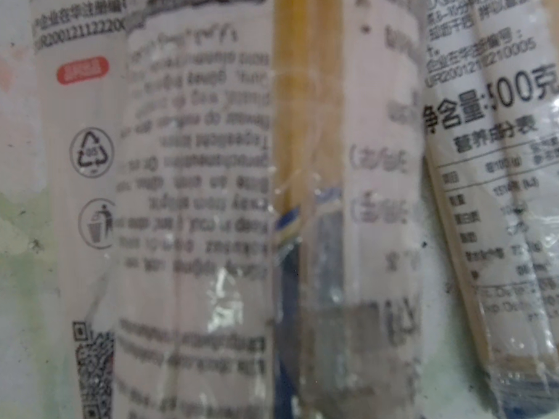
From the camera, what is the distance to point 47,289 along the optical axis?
12.2 cm

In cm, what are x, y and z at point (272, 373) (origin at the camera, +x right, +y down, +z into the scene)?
(-0.1, 2.1, 5.9)

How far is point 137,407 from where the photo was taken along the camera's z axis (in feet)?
0.210

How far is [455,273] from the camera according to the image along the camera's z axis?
13.9 centimetres

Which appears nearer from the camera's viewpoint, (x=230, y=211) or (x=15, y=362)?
(x=230, y=211)

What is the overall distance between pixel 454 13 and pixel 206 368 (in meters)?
0.104

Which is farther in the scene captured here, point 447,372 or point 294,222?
point 447,372

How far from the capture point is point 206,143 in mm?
60

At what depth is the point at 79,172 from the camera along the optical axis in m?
0.094

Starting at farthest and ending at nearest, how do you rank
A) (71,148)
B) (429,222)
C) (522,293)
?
(429,222) → (522,293) → (71,148)

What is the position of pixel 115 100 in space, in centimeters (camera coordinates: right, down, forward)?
(-3.7, -2.3, 9.2)

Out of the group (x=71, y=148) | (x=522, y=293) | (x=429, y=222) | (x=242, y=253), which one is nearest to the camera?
(x=242, y=253)

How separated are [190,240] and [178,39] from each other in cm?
2.9

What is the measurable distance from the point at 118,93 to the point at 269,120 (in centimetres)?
4.9

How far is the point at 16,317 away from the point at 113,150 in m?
0.064

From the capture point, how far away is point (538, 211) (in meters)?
0.111

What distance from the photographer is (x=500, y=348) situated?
123 millimetres

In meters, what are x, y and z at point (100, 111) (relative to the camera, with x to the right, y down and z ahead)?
(-0.041, -0.021, 0.092)

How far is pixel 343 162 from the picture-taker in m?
0.061

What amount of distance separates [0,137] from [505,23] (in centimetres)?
14.3

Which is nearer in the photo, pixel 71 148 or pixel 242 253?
pixel 242 253

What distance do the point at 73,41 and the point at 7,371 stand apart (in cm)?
9.0

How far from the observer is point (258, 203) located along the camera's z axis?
59 mm
